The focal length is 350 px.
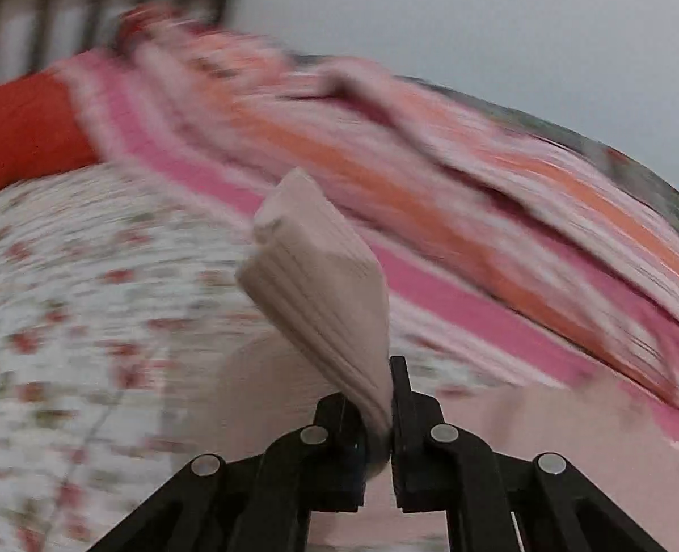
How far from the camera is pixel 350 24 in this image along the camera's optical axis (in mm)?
619

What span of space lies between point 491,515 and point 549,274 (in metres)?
0.34

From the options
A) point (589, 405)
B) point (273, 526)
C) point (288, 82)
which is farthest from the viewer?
point (288, 82)

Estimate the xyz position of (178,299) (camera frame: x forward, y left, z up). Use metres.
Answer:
(0.265, 0.132, -0.019)

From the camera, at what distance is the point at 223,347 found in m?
0.24

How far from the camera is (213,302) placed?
0.909 ft

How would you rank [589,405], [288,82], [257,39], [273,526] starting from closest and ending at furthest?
[273,526] < [589,405] < [288,82] < [257,39]

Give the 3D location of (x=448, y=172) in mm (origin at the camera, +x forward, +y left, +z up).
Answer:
(347, -115, 111)

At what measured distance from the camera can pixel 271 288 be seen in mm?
67

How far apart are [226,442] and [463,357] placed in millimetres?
232

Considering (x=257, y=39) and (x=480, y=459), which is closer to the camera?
(x=480, y=459)

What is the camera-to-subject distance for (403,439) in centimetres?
7.5

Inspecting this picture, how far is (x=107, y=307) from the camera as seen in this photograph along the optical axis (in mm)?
230

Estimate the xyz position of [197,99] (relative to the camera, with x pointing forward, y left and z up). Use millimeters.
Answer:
(412, 203, 242)

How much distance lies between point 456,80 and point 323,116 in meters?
0.34

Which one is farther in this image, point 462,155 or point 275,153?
point 275,153

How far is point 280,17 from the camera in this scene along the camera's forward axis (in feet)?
2.24

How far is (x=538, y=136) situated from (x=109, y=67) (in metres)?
0.68

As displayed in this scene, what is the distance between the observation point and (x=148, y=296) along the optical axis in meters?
0.26

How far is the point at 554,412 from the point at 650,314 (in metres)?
0.17

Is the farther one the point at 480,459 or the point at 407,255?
the point at 407,255

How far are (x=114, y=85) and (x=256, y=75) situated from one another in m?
0.24

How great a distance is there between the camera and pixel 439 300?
0.36 m
